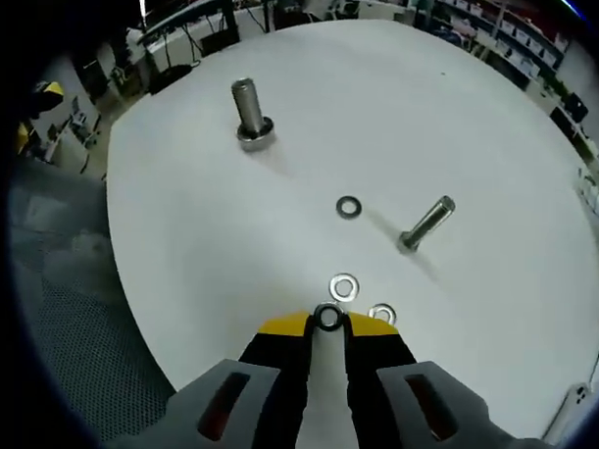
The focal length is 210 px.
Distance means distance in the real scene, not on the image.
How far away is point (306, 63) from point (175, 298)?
37.0cm

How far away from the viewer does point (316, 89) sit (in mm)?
227

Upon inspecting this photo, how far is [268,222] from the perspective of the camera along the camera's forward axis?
154 mm

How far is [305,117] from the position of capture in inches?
7.96

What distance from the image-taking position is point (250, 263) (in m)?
0.143

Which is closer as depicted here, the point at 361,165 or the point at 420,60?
the point at 361,165

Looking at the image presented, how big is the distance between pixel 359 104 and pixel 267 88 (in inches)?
5.03

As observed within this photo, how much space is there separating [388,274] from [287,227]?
79mm

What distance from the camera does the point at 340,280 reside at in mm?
132

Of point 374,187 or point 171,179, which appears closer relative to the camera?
point 374,187

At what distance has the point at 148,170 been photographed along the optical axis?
7.85 inches

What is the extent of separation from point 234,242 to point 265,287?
41mm

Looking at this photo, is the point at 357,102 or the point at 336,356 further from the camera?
the point at 357,102

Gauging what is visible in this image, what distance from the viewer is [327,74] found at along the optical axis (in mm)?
246

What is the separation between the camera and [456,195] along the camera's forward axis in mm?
149

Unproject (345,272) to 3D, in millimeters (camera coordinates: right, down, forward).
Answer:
(30, 32, 134)

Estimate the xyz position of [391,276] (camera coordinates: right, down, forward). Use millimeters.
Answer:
(62, 36, 129)

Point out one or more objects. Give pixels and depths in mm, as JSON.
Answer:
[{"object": "white table", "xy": [481, 117], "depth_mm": 202}, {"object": "threaded stud", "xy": [251, 112], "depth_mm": 153}, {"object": "washer", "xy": [328, 318], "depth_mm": 123}]
